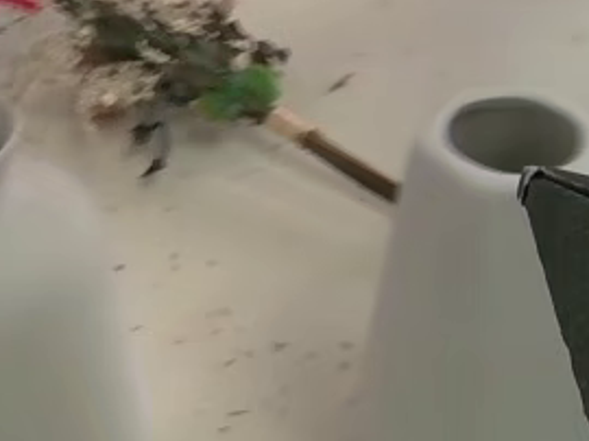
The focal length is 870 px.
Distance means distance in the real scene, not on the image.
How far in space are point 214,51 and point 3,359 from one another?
23.9cm

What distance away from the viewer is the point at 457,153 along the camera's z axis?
0.222 meters

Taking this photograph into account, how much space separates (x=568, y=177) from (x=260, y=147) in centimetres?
34.7

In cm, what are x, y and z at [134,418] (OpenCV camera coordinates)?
(-5.6, 6.9, 30.3)

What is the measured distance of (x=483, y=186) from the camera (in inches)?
7.77

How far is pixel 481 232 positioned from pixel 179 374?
17.1 cm

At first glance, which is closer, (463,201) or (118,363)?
(463,201)

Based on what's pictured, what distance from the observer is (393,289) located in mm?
228

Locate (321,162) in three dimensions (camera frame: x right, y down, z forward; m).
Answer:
(0.013, -0.029, 0.429)

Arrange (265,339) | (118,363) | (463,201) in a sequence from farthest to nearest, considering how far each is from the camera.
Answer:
1. (265,339)
2. (118,363)
3. (463,201)

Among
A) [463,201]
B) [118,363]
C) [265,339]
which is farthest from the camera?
[265,339]

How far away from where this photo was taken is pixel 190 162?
0.436 metres

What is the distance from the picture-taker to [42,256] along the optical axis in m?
0.238

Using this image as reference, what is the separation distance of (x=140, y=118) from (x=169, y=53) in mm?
49

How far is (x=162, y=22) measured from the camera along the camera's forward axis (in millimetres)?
427

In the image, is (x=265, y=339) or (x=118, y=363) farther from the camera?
(x=265, y=339)

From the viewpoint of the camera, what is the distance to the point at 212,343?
348mm

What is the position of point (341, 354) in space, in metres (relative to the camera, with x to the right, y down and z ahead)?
(0.017, 0.051, 0.342)

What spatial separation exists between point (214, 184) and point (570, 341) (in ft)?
1.083

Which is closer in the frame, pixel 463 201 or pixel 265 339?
pixel 463 201

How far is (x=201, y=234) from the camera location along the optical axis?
0.397 m

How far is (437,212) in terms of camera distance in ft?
0.675

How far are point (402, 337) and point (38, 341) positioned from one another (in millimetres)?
102
